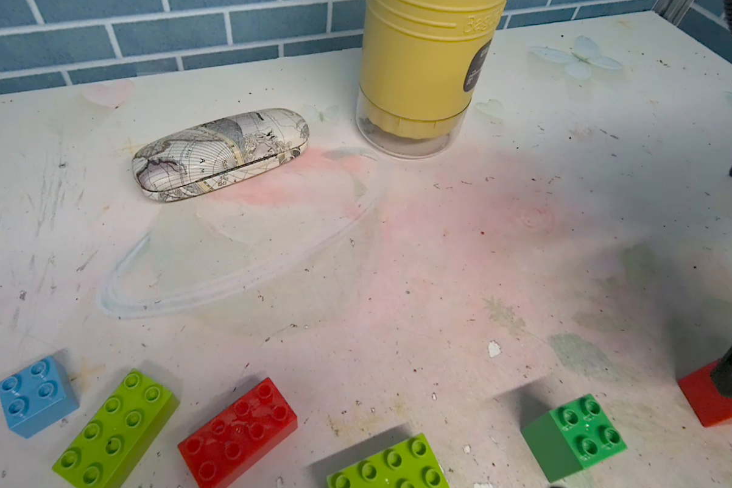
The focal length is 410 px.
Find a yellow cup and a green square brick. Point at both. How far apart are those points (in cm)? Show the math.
Yellow cup: pixel (433, 13), depth: about 30.0 cm
Green square brick: pixel (571, 437), depth: about 23.4 cm
Difference in the image plane: about 27.2 cm
Depth difference = 30.0 - 23.4 = 6.6 cm
Straight-line distance = sqrt(difference in the image plane^2 + depth difference^2) = sqrt(27.2^2 + 6.6^2) = 28.0 cm
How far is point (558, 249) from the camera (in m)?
0.356
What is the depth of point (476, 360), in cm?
29.5
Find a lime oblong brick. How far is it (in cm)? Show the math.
Position in the image: (100, 457)
Edges: (93, 416), (142, 454)
Size in pixels = sqrt((142 - 93)^2 + (454 - 416)^2) = 62 px
True size: about 3.6 cm
Depth = focal length * true size / size in pixels = 410 * 3.6 / 62 = 23.8 cm
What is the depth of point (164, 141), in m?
0.355
